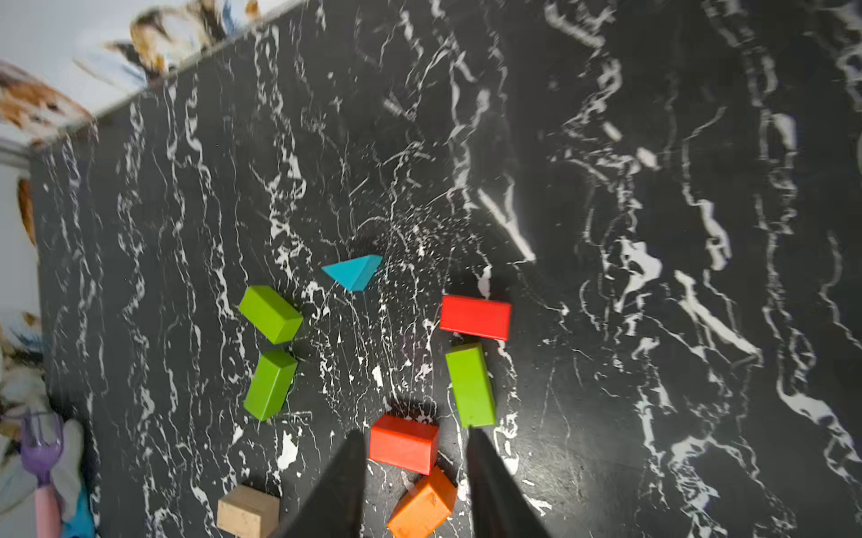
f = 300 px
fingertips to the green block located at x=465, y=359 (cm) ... 16.8
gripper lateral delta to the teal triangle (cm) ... left: 7.0
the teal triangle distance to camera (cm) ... 29.3
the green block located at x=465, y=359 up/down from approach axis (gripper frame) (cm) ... down: 9.1
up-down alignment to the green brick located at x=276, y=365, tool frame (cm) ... down: 13.7
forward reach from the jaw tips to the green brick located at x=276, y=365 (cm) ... 18.0
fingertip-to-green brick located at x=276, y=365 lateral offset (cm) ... left: 15.5
